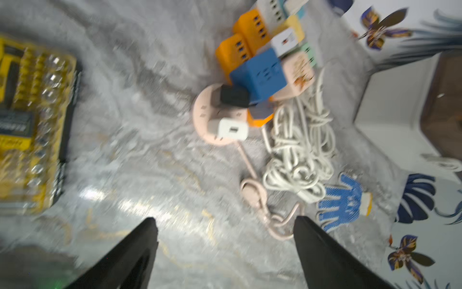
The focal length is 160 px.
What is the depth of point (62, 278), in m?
0.24
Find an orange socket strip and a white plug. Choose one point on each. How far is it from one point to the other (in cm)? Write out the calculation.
Orange socket strip: at (233, 54), depth ≈ 28.9 cm
White plug: at (227, 128), depth ≈ 22.7 cm
Difference in the image plane ≈ 12.5 cm
Depth difference = 28.9 − 22.7 = 6.2 cm
Straight-line distance = √(difference in the image plane² + depth difference²) = √(12.5² + 6.2²) = 14.0 cm
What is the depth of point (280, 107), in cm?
31.9
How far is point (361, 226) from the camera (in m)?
0.51
